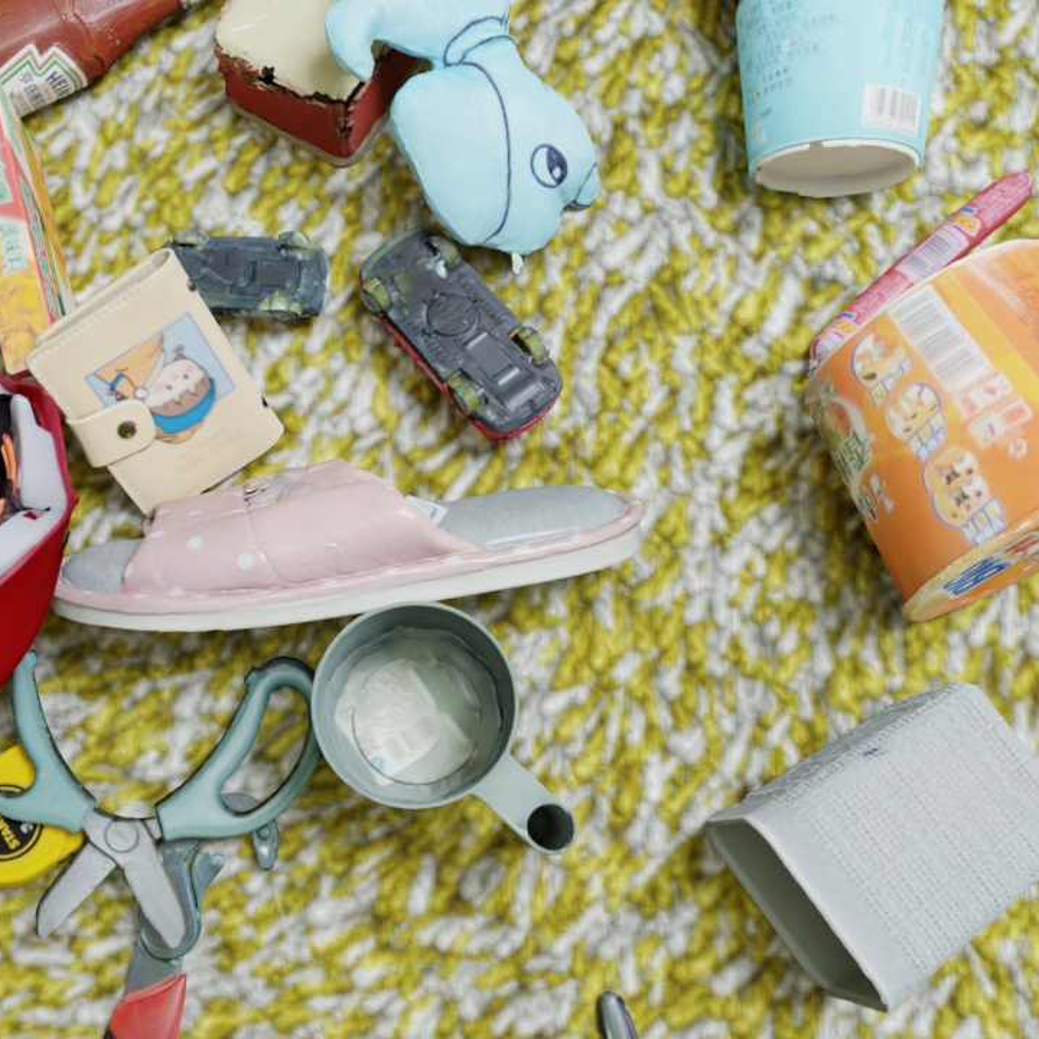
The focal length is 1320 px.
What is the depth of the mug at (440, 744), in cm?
57.4
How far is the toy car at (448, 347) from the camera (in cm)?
64.4
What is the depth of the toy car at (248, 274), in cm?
66.4
